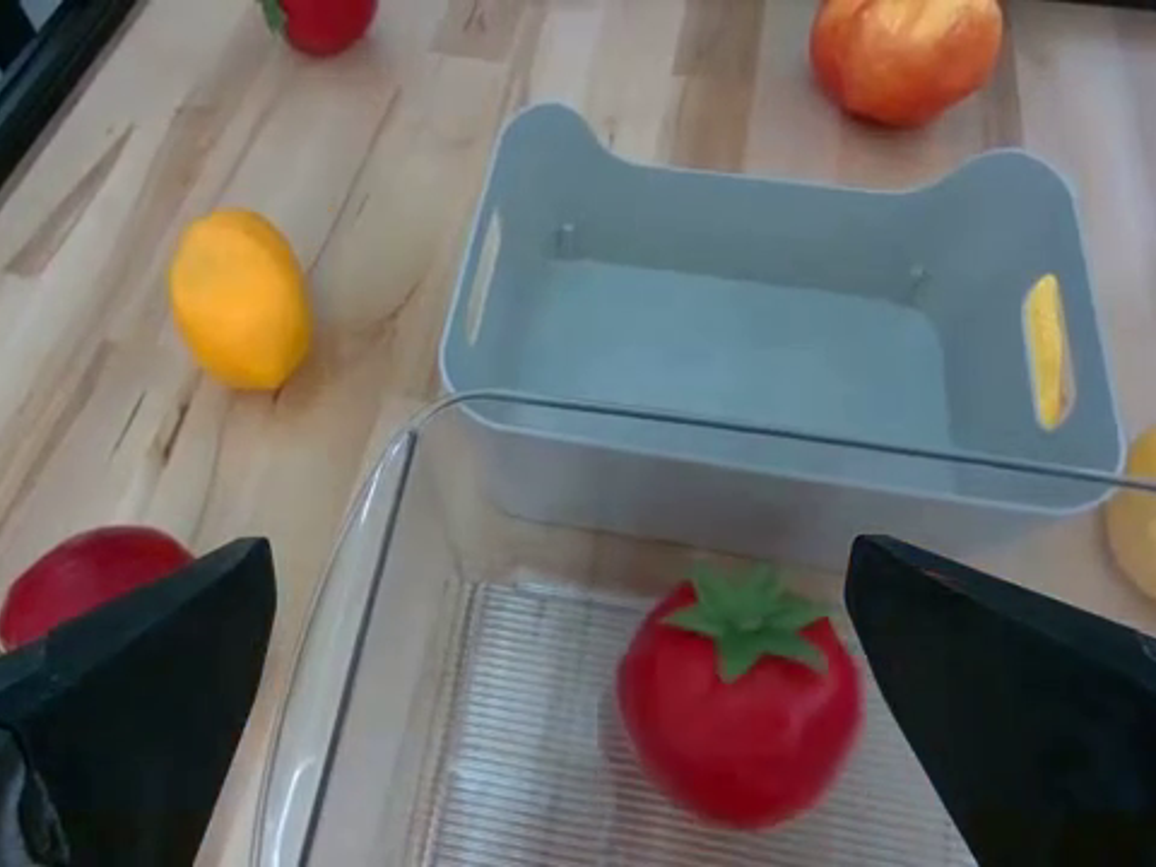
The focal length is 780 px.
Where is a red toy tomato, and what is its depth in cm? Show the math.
Position in the image: (735, 677)
Edge pixels: (641, 628), (839, 770)
Apparent size = sqrt((839 - 641)^2 + (770 - 628)^2) = 244 px
Physical size ≈ 6.1 cm
Depth = focal length * physical size / apparent size = 780 * 6.1 / 244 = 19.5 cm
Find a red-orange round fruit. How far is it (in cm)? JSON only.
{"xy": [901, 51], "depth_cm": 34.4}
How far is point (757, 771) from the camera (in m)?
0.199
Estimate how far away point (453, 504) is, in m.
0.299
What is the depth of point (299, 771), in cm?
16.5
